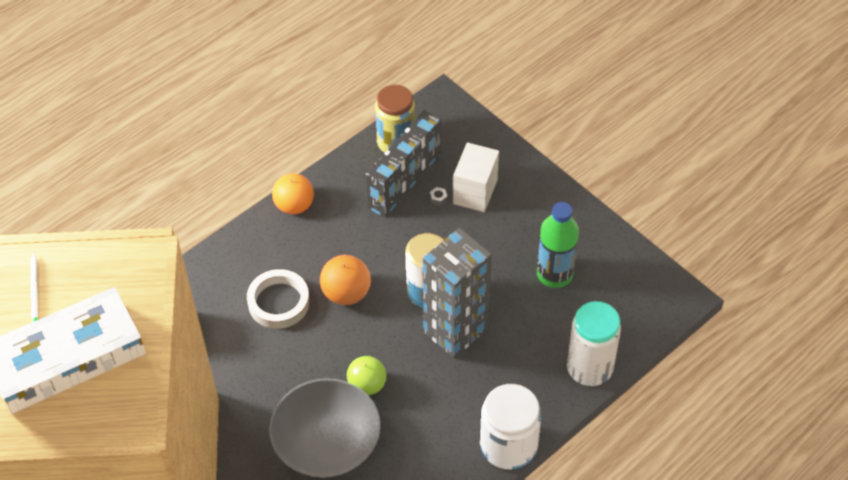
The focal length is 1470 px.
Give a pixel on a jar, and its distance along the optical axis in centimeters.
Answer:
(593, 343), 218.1 centimeters

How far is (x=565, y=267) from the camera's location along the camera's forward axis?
2344 millimetres

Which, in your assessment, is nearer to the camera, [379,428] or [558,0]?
[379,428]

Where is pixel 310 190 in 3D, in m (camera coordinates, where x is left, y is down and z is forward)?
(0.189, -0.082, 2.450)

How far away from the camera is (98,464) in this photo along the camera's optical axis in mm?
1753

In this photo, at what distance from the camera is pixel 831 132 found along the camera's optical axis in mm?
3757

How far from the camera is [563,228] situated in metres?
2.276

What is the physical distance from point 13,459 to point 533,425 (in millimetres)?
748

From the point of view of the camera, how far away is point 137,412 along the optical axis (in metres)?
1.768

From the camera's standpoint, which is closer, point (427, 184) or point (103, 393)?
point (103, 393)

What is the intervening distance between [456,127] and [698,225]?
46.84 inches

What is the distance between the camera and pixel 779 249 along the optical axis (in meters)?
3.548

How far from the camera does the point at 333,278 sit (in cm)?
232.1

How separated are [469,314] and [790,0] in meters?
2.152

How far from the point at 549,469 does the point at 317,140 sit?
42.52 inches

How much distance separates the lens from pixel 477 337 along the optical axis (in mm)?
2330

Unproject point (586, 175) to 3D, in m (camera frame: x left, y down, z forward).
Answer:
(-0.407, -0.162, 3.685)

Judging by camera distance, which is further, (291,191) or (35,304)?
(291,191)

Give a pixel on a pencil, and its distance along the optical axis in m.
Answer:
[34, 288], 1.865 m
